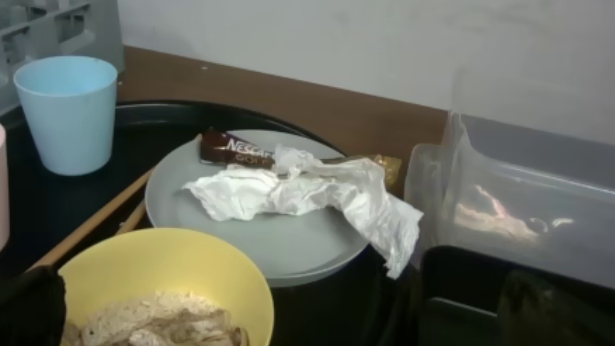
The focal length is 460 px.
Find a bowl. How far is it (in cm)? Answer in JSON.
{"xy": [148, 260], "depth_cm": 27.6}
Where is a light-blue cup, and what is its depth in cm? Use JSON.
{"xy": [63, 83], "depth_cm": 39.8}
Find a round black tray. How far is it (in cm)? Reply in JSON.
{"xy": [337, 314], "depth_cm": 29.6}
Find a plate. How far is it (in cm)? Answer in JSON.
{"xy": [301, 246], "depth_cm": 34.6}
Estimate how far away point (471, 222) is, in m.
0.317
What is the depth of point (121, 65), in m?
0.591
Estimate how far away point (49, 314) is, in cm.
8.9
